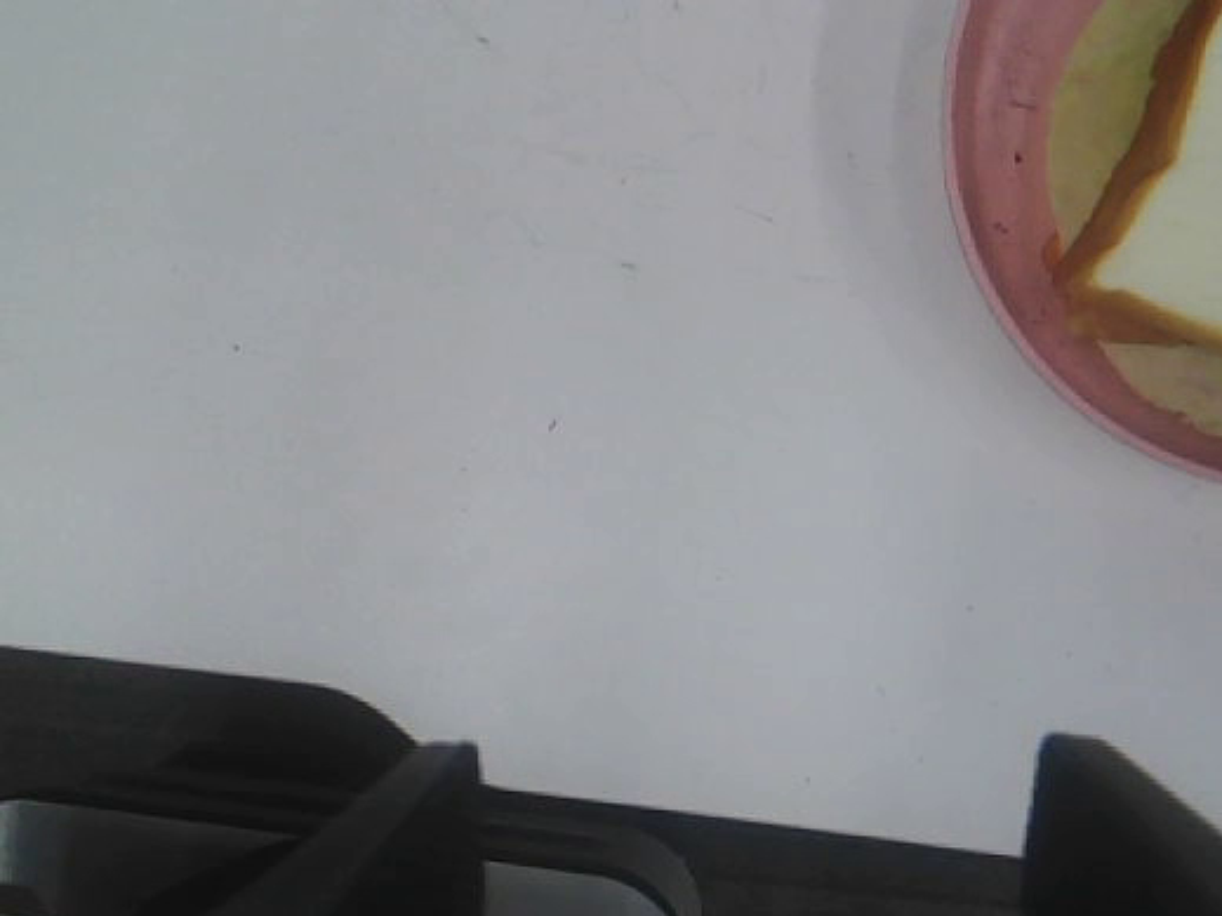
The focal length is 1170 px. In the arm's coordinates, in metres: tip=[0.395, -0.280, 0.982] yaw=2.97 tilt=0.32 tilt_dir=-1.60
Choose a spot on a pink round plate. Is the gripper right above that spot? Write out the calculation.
Pink round plate: pixel (1013, 45)
Where the gripper would land: (769, 587)
Gap right in the image ~ 0.071 m
Gap up in the image ~ 0.164 m
Image right, in the arm's axes = (cos(yaw), sin(yaw)) = (cos(2.97), sin(2.97)) = (-0.985, 0.171)
Image up, in the arm's axes = (-sin(yaw), cos(yaw)) = (-0.171, -0.985)
Move = gap right * image right + gap up * image up = 0.071 * (-0.985, 0.171) + 0.164 * (-0.171, -0.985) = (-0.098, -0.149) m
Target = tip + move = (0.395, -0.280) + (-0.098, -0.149) = (0.297, -0.429) m
Distance to move = sqrt((-0.098)**2 + (-0.149)**2) = 0.178 m
Lined up (within 0.02 m)? 0.178 >= 0.02, so no
